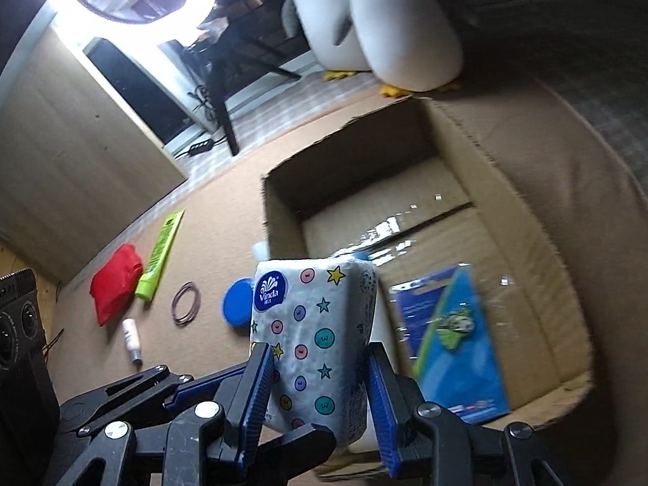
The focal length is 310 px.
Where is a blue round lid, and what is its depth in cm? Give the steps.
Pixel: (238, 298)
Edges: (235, 327), (238, 280)
Size in pixels = sqrt((238 - 235)^2 + (327 - 280)^2) = 47 px
Physical size: about 4.9 cm
Distance = focal length * physical size / size in pixels = 310 * 4.9 / 47 = 32.3 cm
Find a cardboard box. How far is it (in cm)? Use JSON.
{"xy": [400, 186], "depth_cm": 27.8}
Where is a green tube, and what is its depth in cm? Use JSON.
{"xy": [146, 286], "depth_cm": 39.5}
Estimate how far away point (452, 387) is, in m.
0.181
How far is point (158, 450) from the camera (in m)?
0.065
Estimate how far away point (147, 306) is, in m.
0.408
